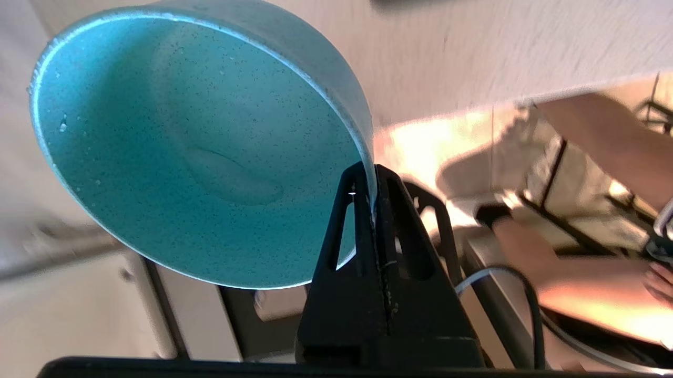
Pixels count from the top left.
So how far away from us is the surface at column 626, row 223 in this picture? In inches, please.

The surface at column 626, row 223 sits about 45.4in away.

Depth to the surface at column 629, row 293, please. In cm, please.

Looks like 76.5cm.

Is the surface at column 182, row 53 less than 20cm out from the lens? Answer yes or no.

Yes

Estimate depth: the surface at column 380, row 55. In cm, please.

29.1cm.

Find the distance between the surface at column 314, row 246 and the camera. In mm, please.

Depth: 150mm.

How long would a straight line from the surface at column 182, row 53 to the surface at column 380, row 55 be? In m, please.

roughly 0.201m

